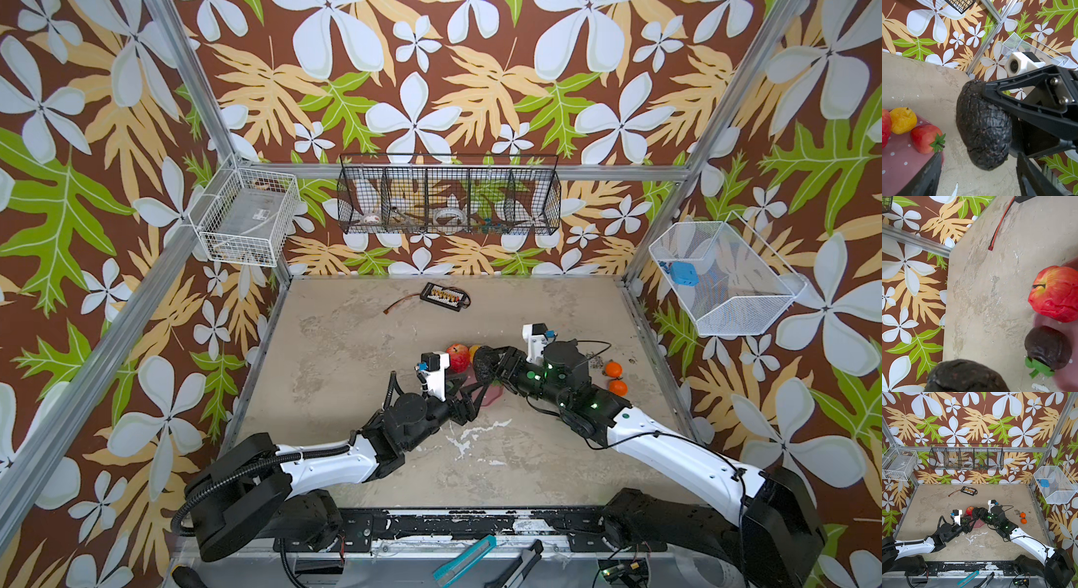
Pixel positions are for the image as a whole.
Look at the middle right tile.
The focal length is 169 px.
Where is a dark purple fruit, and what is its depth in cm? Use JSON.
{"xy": [1047, 348], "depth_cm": 22.4}
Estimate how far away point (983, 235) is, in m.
0.54
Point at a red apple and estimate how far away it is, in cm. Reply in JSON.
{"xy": [1060, 292], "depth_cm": 20.8}
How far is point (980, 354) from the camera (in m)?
0.47
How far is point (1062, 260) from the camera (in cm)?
29.1
